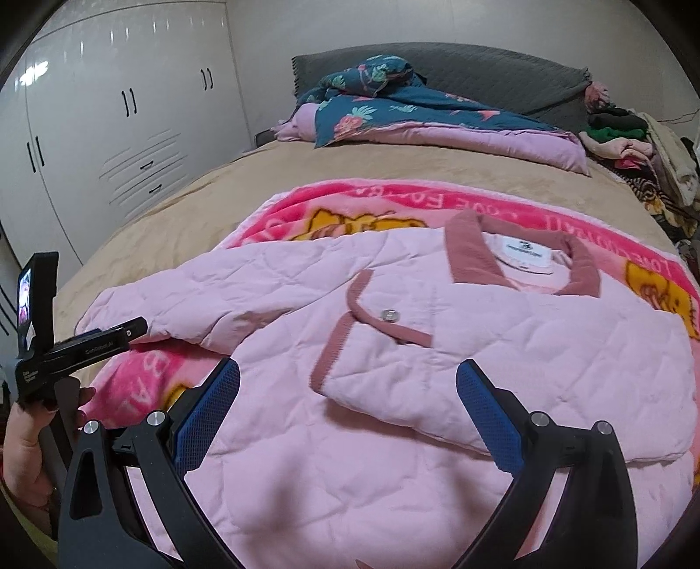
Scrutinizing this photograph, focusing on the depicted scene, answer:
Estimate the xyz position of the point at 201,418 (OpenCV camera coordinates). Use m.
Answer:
(-0.050, 0.044, 0.073)

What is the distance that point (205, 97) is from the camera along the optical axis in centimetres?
166.0

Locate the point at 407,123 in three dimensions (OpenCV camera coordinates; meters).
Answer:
(0.237, -0.651, 0.911)

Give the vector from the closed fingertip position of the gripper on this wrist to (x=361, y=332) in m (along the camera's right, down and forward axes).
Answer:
(0.008, -0.004, 0.063)

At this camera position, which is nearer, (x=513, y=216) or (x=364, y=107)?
(x=513, y=216)

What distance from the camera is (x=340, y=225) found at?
436 millimetres

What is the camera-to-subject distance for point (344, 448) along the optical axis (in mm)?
162

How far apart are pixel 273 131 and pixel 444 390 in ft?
7.367

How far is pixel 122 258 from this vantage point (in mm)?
546

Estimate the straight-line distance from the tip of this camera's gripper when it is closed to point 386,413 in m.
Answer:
0.050

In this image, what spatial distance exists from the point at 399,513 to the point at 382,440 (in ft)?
0.184

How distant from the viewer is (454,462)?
0.472 feet

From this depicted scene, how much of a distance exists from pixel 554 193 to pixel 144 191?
91.21 inches

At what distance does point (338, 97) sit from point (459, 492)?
1465mm

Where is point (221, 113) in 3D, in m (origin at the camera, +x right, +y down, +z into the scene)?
(-1.171, -1.596, 1.889)

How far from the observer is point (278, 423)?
0.592 feet

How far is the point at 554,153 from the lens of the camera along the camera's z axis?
2.369 ft

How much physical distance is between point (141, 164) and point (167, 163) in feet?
0.802

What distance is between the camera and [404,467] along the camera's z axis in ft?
0.482

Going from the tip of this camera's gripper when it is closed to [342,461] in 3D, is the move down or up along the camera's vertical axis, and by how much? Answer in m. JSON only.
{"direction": "down", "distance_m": 0.082}

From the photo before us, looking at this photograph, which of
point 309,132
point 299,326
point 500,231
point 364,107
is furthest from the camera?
point 309,132

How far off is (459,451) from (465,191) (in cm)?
51.7

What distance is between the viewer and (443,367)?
0.574 feet

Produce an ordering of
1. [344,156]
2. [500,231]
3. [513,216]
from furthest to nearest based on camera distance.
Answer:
[344,156], [513,216], [500,231]

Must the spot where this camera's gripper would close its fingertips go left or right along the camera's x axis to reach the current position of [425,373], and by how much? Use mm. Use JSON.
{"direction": "right", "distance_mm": 51}

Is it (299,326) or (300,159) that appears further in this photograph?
(300,159)

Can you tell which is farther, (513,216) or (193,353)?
(513,216)
